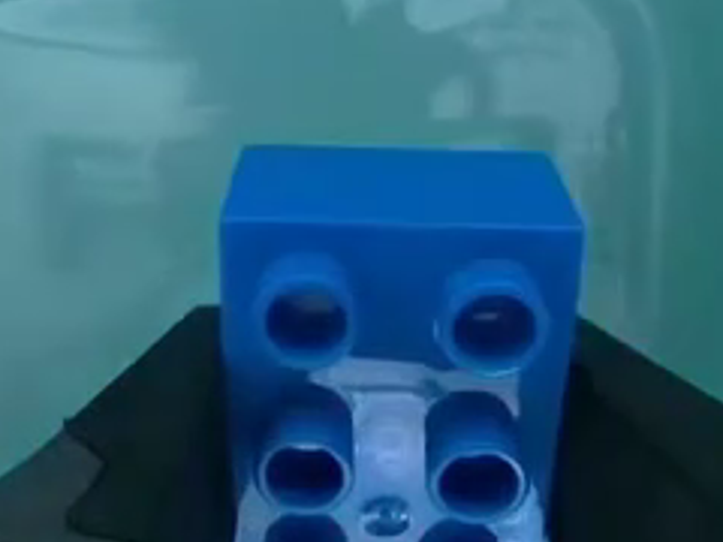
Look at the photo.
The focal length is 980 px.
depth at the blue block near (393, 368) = 8.9 centimeters
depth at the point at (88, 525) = 6.2 centimeters
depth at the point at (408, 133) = 17.3 centimeters
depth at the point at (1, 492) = 6.6 centimeters
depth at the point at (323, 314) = 8.7 centimeters
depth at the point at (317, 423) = 8.9 centimeters
